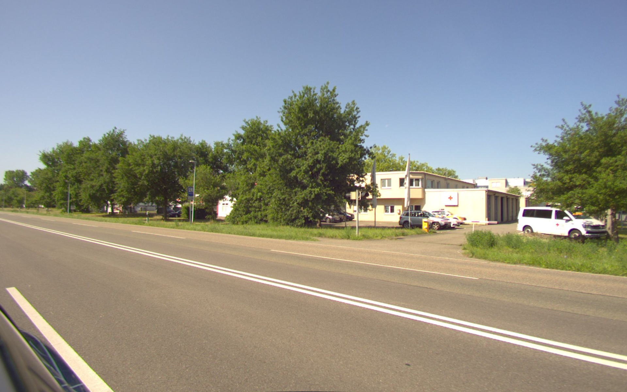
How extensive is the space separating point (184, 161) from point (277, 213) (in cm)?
1828

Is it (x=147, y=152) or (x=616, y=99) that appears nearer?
(x=616, y=99)

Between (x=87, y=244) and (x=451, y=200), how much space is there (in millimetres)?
37890

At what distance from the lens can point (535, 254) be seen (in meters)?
9.63

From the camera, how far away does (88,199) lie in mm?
51085

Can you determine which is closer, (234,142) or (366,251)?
(366,251)

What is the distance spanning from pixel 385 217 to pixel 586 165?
99.1 feet

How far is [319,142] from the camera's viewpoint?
2282cm

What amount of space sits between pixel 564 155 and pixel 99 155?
60.6m

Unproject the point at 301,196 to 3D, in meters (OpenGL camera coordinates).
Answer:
(-0.46, -0.14, -22.09)

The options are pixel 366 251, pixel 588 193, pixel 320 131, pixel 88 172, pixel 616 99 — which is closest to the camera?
pixel 366 251

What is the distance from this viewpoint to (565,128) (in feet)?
53.6

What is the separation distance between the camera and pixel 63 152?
71880mm

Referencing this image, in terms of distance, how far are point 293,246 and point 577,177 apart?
12.7 m

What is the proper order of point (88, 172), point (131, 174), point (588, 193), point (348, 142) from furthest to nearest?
1. point (88, 172)
2. point (131, 174)
3. point (348, 142)
4. point (588, 193)

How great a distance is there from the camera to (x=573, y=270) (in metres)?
8.25

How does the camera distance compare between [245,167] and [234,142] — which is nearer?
[245,167]

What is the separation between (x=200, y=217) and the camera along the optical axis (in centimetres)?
4766

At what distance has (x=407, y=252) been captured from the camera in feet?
37.9

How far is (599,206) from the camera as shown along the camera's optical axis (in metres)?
13.1

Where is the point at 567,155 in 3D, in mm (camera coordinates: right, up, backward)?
(11594, 1717, -14604)

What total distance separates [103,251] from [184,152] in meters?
32.4

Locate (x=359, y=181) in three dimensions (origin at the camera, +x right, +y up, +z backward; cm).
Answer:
(375, 97, -2423)
